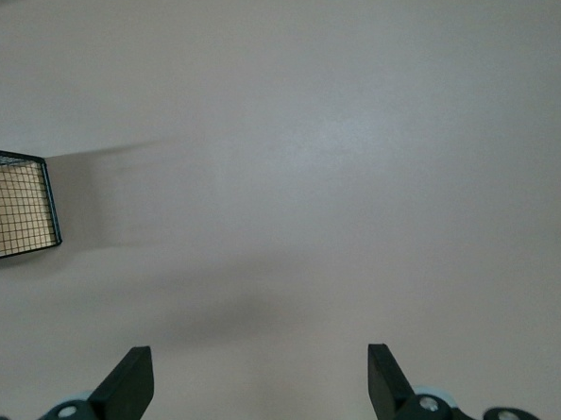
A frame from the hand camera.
Input: Less than 50 in between the lens and point 550,73?
Output: yes
Input: What distance is the basket @ 13,217 from the camera at, in inches? Round it. Number only.
Output: 24
Input: Tell me how far into the scene point 8,260 sits, measured from the camera. Give it in inches. Round it. Number only.
Output: 26
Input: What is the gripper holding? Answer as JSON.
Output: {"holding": null}
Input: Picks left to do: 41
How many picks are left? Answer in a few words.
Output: 41 picks left
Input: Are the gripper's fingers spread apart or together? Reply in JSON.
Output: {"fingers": "spread apart"}
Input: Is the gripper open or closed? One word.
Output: Open
Input: For this image, determine the depth of point 33,140. Give it in inches. Round it. Number only.
Output: 26
